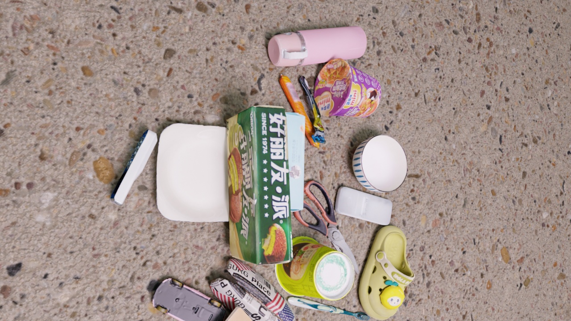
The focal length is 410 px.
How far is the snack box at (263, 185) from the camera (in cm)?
65.9
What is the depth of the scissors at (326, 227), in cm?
80.2
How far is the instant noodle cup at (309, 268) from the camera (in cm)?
72.4
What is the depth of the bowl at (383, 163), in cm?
83.8
